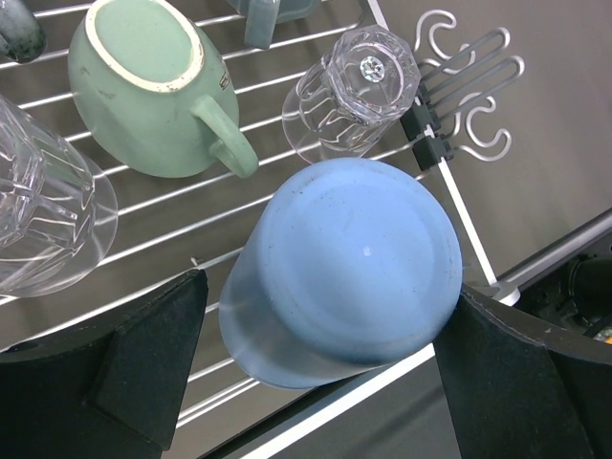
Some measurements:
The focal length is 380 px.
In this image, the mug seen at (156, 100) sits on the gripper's left.
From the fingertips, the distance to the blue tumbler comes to 5.3 cm.
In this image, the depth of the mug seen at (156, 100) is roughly 16.4 cm.
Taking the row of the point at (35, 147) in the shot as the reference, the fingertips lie below it.
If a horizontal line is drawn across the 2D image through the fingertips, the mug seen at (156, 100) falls above it.
